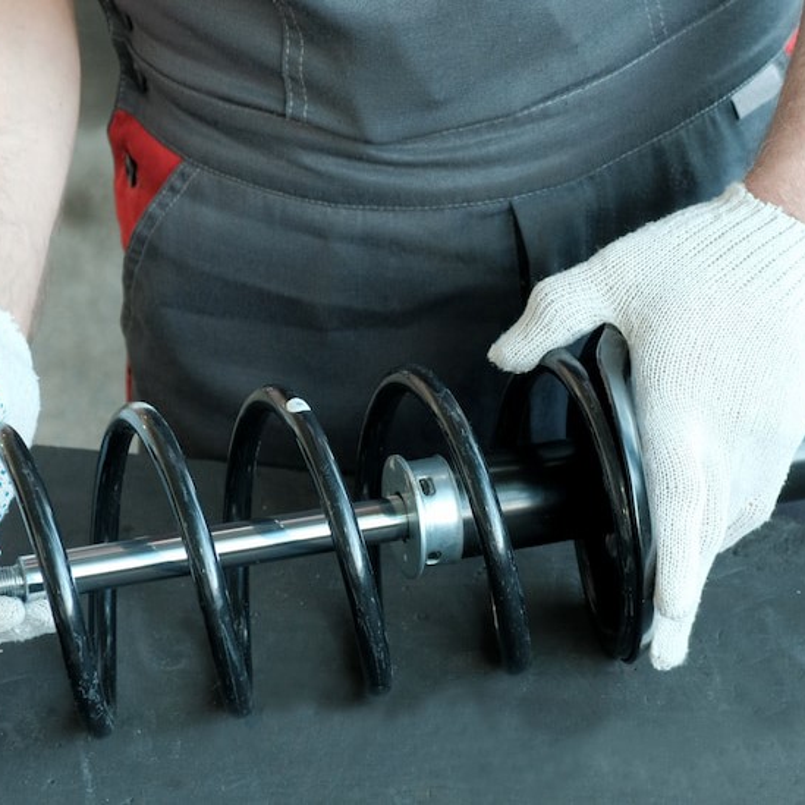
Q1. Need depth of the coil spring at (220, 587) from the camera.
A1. 871 millimetres

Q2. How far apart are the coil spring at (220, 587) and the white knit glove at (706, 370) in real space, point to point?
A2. 226 millimetres

